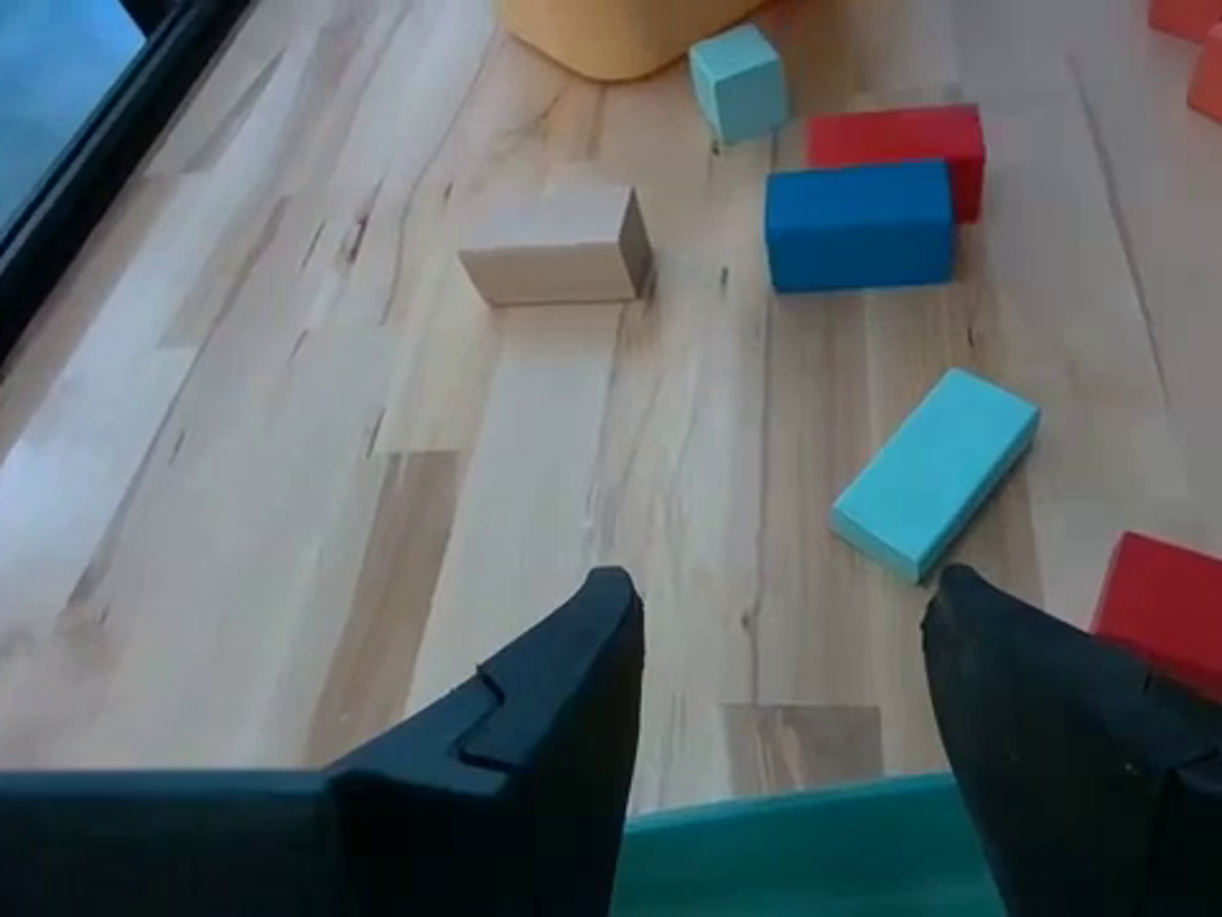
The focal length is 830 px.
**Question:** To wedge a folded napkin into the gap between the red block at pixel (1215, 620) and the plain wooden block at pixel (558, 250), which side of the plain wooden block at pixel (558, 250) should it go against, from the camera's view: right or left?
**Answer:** Right

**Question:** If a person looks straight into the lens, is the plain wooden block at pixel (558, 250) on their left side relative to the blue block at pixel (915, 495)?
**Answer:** No

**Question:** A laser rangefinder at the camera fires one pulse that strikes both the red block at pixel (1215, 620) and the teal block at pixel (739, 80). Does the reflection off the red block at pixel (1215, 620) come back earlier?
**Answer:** Yes

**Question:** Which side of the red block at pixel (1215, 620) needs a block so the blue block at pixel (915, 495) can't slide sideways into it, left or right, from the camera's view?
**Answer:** Left

